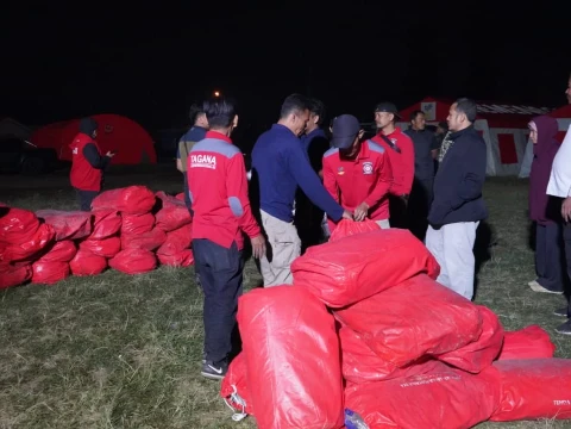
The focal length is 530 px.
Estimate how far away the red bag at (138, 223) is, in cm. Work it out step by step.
Endpoints: (121, 224), (155, 222)
Physical size ~ 38.9 cm
Apparent size = sqrt((155 - 121)**2 + (224 - 222)**2) = 34 px
Distance = focal length * physical size / apparent size = 530 * 38.9 / 34 = 606.4 cm
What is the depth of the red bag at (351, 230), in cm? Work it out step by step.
Endpoints: (328, 240), (379, 226)
Physical size ~ 37.7 cm
Apparent size = sqrt((379 - 328)**2 + (240 - 226)**2) = 53 px
Distance = focal length * physical size / apparent size = 530 * 37.7 / 53 = 377.0 cm
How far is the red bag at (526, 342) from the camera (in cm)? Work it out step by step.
Endpoints: (501, 349), (554, 346)
Physical size ~ 34.1 cm
Apparent size = sqrt((554 - 501)**2 + (349 - 346)**2) = 53 px
Distance = focal length * physical size / apparent size = 530 * 34.1 / 53 = 341.0 cm
